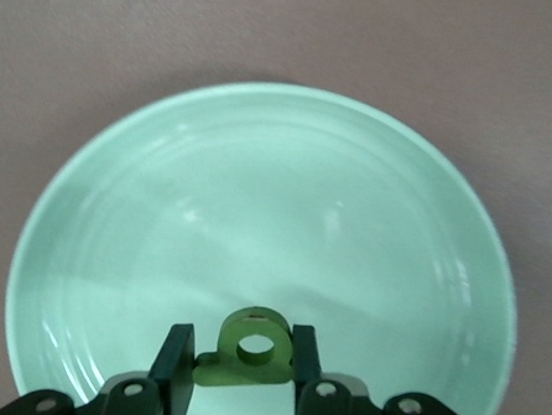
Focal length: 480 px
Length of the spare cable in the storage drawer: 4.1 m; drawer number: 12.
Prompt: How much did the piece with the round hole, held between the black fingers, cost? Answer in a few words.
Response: Can't tell from the photo.

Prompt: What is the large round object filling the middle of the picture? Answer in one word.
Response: Plate

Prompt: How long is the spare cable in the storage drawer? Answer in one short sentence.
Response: The spare cable is 4.1 m long.

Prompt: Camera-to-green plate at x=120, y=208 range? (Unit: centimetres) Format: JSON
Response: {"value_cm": 19.5}

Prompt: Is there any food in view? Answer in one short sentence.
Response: No, there is no food in view.

